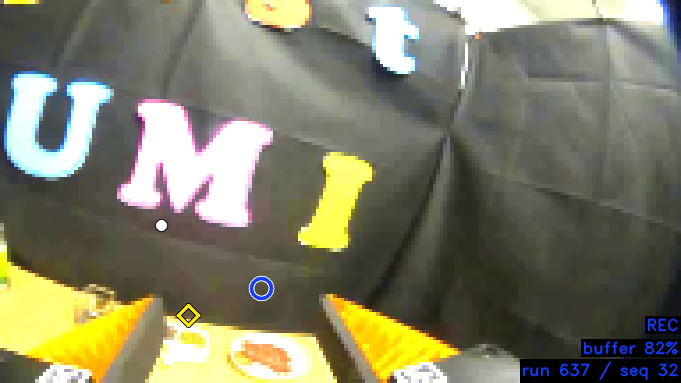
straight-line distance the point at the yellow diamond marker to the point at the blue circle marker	22.4 centimetres.
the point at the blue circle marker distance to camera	80.7 centimetres.
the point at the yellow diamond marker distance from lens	73.2 centimetres.
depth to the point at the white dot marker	68.4 centimetres.
